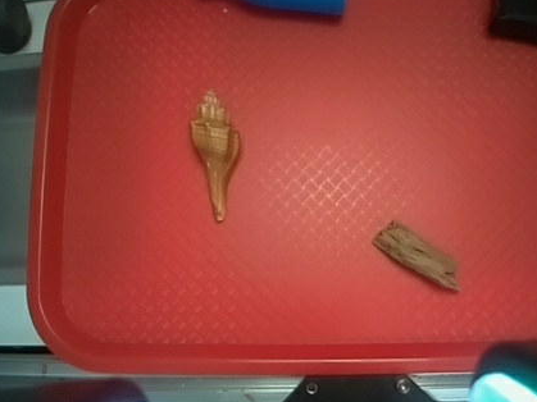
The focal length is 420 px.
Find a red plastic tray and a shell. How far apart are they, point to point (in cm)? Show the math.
Red plastic tray: pixel (314, 348), depth: about 29.7 cm
Shell: pixel (215, 147), depth: about 29.8 cm
Difference across the image: about 15.8 cm
Depth difference = 29.8 - 29.7 = 0.1 cm
Total distance = sqrt(difference across the image^2 + depth difference^2) = sqrt(15.8^2 + 0.1^2) = 15.8 cm
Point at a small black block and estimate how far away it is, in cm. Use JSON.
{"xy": [526, 7], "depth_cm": 31.1}
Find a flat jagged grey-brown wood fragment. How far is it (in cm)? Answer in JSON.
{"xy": [415, 257], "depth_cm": 30.2}
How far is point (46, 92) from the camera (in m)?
0.301
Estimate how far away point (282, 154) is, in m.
0.313
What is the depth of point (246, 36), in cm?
31.9
